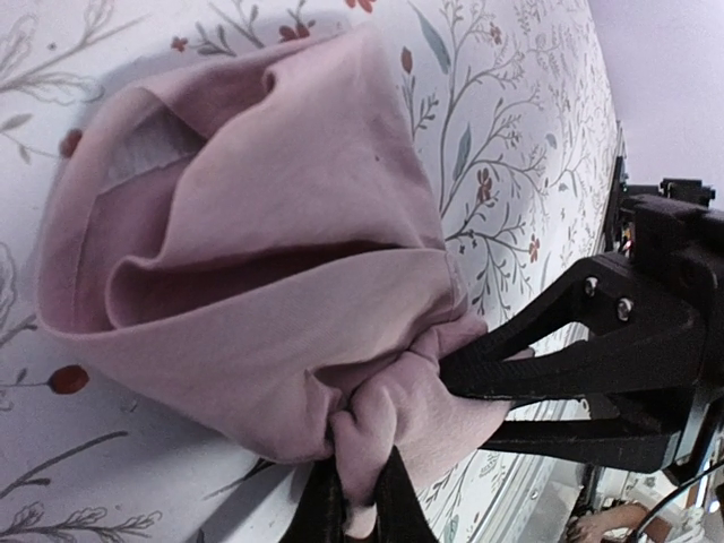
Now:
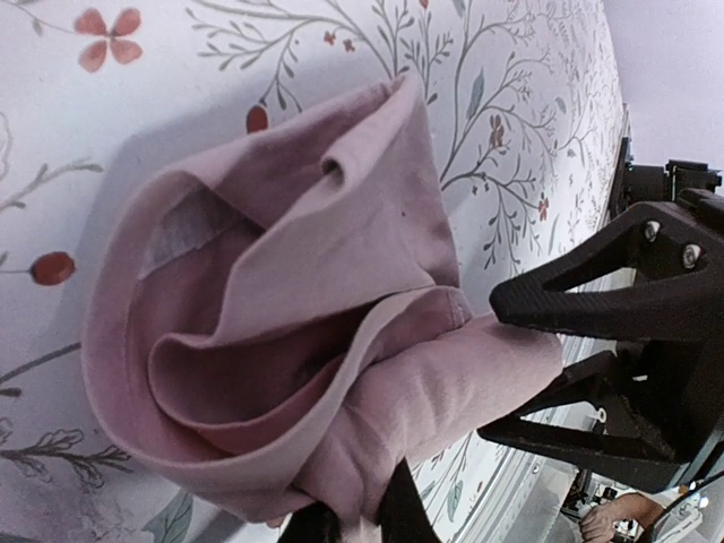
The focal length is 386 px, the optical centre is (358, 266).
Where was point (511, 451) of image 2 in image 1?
[509, 480]
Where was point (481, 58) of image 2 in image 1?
[467, 113]
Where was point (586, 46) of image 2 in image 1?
[577, 73]
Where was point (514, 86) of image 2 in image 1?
[502, 134]
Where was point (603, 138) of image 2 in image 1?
[596, 163]
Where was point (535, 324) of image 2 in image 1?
moved
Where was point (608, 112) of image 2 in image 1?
[601, 135]
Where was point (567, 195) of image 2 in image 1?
[559, 230]
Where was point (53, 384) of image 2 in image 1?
[79, 472]
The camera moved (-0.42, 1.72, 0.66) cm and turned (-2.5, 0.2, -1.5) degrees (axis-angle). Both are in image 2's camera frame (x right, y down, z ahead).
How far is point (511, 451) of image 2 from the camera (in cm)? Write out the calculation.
Match in image 1: (509, 480)
Lens distortion: too large to triangulate
Depth ≈ 23.0 cm
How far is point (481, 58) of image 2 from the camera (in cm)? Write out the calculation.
Match in image 1: (467, 113)
Lens distortion: too large to triangulate
Depth ≈ 13.9 cm
